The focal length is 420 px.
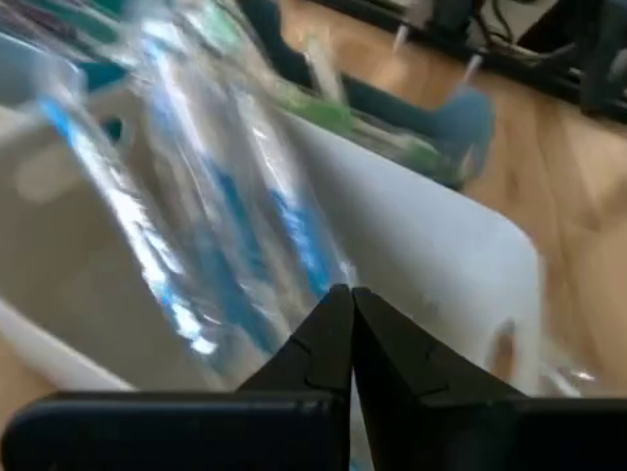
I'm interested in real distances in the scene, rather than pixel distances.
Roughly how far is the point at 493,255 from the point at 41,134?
0.655 feet

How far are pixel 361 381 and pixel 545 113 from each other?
59.0 cm

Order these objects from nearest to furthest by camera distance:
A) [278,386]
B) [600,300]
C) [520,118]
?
[278,386] → [600,300] → [520,118]

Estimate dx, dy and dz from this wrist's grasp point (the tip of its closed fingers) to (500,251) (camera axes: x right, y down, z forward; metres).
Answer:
(0.070, -0.013, 0.071)

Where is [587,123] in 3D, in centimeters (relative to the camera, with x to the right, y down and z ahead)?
(37.3, -15.2, 57.4)

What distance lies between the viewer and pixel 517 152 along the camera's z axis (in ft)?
1.483

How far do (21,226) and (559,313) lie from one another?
1.044 feet

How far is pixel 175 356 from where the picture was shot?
189 millimetres

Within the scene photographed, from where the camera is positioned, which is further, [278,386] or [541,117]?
[541,117]

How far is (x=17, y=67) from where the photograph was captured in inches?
8.74

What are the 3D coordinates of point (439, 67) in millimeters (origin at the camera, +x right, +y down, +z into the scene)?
(171, -228, 575)

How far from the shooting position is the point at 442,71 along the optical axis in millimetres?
566

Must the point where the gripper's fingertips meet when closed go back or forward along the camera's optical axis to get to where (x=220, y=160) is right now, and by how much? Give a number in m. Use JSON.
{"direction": "forward", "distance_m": 0.078}

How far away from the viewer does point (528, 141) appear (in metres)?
0.479

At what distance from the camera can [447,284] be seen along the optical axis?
8.05 inches

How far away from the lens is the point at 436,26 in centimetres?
59.2

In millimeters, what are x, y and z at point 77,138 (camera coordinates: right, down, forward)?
(-100, -41, 177)

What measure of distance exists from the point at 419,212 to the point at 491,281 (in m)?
0.044

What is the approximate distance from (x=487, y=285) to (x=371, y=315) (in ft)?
0.393

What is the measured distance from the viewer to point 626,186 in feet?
1.531

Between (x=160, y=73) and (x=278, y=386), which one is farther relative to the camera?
(x=160, y=73)

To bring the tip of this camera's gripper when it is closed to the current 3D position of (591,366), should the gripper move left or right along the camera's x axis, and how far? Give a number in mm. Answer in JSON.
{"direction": "right", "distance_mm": 164}

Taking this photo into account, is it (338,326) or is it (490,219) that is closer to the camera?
(338,326)

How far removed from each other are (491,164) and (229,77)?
1.000 ft

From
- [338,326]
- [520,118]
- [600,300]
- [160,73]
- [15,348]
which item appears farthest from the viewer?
[520,118]

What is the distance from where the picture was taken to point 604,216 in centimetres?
40.4

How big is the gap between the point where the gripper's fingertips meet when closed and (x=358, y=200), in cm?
11.2
